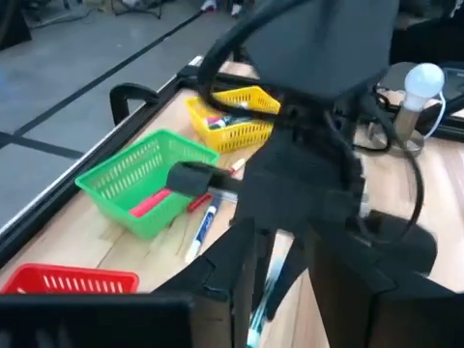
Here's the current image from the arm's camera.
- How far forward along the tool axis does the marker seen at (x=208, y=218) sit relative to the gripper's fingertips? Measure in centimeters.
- 27.2 centimeters.
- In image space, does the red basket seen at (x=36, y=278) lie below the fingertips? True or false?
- True.
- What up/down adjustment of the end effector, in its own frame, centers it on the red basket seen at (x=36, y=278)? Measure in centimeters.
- 13.3 centimeters down.
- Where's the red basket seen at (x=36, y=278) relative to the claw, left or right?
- Left.
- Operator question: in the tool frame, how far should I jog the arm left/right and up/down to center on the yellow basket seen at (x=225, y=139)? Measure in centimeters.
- 5.8 centimeters left, 6.2 centimeters down.
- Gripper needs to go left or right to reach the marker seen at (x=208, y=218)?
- Left.
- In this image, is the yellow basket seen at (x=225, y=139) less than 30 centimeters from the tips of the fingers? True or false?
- False.
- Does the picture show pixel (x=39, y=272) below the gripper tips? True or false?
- True.
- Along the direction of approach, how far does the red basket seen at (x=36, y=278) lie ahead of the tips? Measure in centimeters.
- 14.3 centimeters.
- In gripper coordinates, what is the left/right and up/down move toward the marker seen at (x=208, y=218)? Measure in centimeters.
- 7.2 centimeters left, 13.7 centimeters down.
